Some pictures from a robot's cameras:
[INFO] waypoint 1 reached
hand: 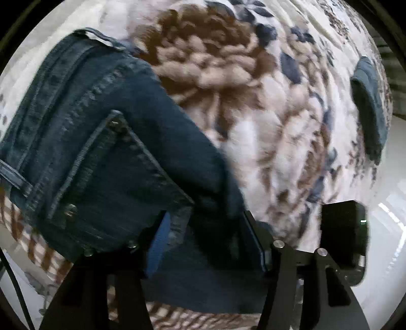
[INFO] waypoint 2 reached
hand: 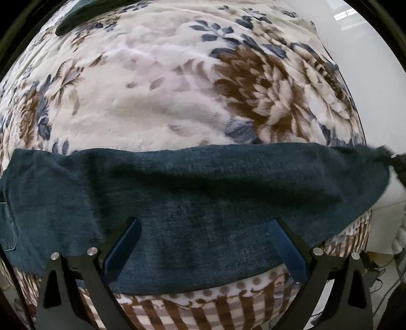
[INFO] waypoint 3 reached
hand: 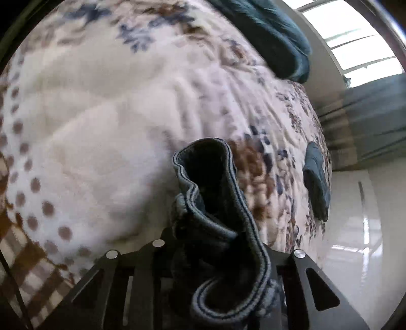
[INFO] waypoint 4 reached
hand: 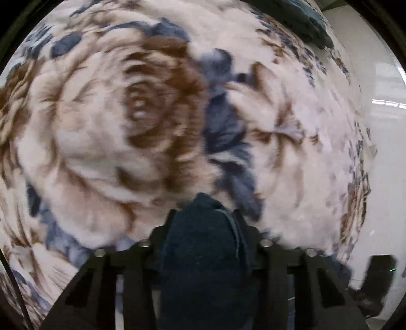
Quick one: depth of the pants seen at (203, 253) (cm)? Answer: 8.1
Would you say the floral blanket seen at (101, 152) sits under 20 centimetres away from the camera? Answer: yes
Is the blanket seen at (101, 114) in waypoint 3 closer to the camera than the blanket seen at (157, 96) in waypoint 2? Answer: yes
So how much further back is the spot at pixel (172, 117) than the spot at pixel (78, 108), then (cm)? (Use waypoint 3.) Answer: 7.1
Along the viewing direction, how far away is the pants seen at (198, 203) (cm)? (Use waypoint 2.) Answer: 13.8
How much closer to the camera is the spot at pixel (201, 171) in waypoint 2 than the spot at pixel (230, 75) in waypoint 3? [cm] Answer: 13.4
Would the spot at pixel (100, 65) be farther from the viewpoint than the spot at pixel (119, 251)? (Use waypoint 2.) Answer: yes
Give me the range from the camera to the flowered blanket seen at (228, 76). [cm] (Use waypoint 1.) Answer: 12.7
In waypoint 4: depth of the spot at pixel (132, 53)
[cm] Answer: 9.8
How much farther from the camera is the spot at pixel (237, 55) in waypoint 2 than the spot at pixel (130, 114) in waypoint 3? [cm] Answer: 2.7
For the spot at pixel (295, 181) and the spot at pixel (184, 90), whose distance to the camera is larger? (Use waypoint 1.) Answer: spot at pixel (295, 181)
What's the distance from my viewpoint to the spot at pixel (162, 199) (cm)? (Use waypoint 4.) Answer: 10.9
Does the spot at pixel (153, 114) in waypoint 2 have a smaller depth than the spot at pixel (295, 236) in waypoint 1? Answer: yes
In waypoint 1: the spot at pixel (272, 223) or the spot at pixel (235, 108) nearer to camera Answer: spot at pixel (235, 108)
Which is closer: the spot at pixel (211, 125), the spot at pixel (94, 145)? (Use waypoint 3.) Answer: spot at pixel (94, 145)
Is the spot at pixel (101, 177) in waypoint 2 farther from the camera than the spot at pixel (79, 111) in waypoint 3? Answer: yes
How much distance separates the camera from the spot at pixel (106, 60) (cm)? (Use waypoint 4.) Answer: 9.1
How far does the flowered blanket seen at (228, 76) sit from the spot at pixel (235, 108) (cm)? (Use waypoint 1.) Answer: 3.3
